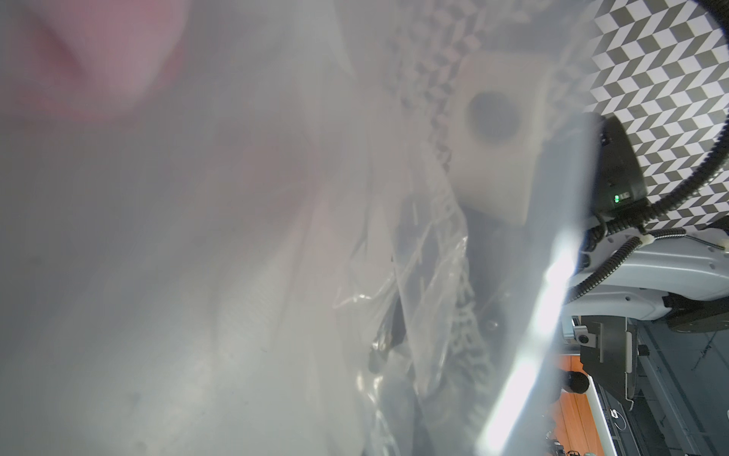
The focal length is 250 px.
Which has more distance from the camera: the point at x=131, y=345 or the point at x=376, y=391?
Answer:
the point at x=376, y=391
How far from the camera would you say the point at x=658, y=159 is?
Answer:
572 mm
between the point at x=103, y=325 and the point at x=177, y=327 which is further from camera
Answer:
the point at x=177, y=327
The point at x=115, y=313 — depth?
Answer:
116 mm
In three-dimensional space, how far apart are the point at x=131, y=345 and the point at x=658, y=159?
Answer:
904 mm
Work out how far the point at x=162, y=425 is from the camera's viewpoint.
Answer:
127 mm
